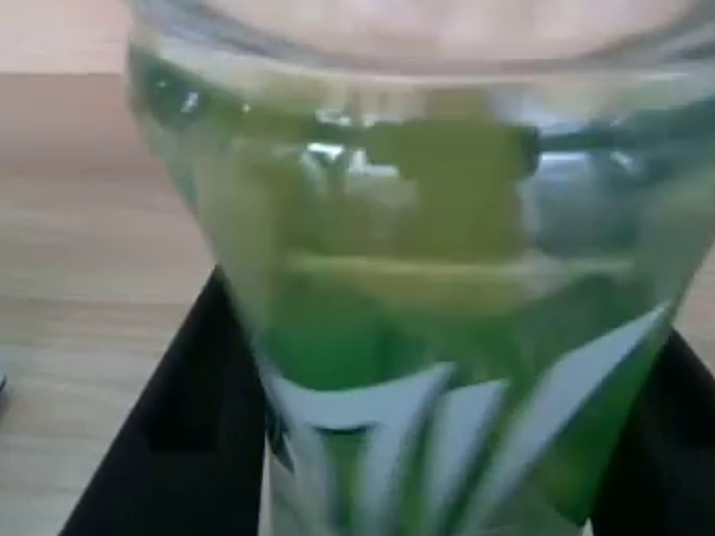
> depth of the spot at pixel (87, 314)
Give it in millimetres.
About 289 mm
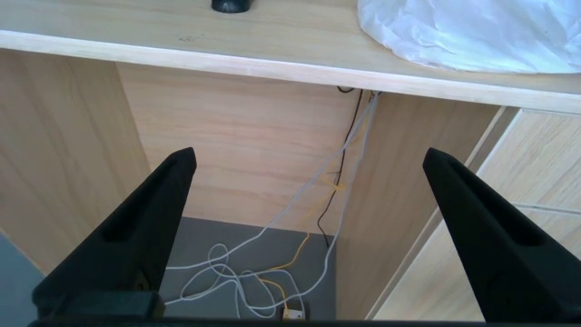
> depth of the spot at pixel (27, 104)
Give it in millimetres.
About 596 mm
